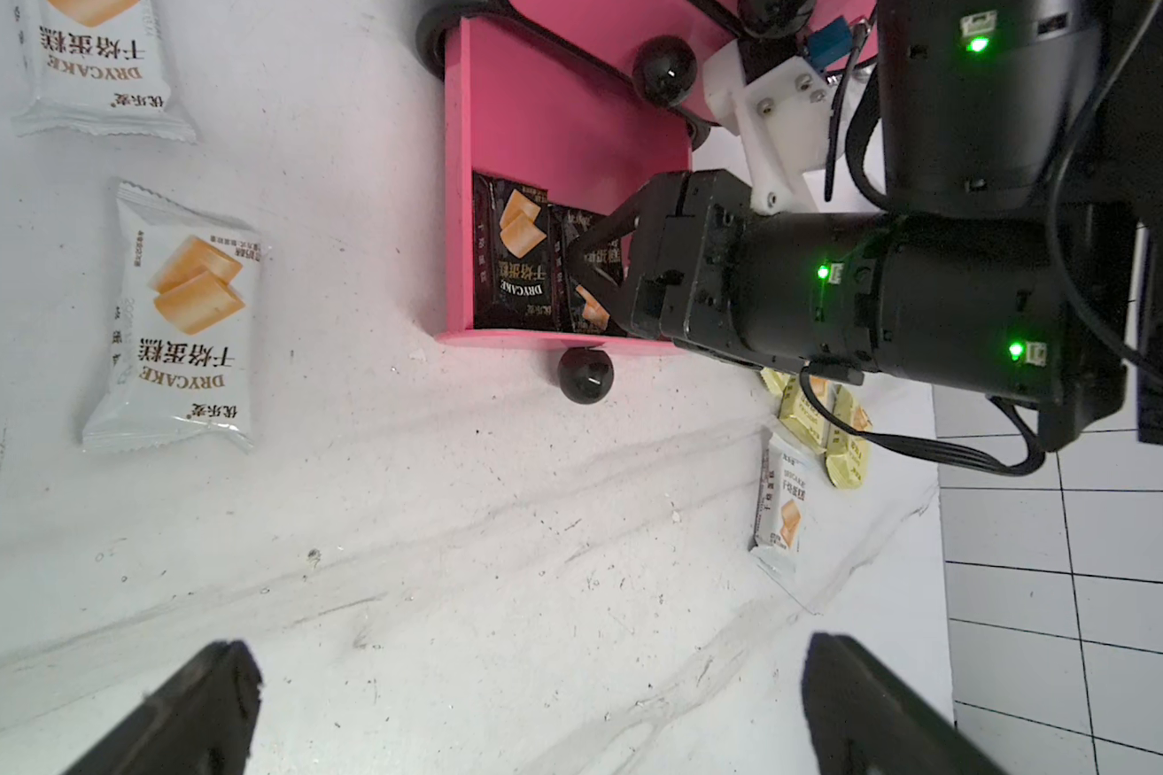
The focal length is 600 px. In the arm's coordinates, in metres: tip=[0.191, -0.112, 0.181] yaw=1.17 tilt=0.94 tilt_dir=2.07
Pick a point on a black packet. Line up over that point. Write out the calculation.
Black packet: pixel (515, 236)
Spot straight below the gripper: (212, 549)
Error right in the picture ≈ 0.122 m
Error up in the picture ≈ 0.134 m
Picture right, in the arm's axes = (cos(yaw), sin(yaw)) = (cos(1.17), sin(1.17)) = (0.390, 0.921)
Picture up, in the arm's axes = (-sin(yaw), cos(yaw)) = (-0.921, 0.390)
Move = error right * picture right + error up * picture up = 0.122 * (0.390, 0.921) + 0.134 * (-0.921, 0.390) = (-0.076, 0.165) m
Goal = tip + move = (0.191, -0.112) + (-0.076, 0.165) = (0.115, 0.053) m
Distance to move = sqrt((-0.076)^2 + 0.165^2) = 0.182 m
Lined up before moving (within 0.02 m)? 0.182 >= 0.02, so no
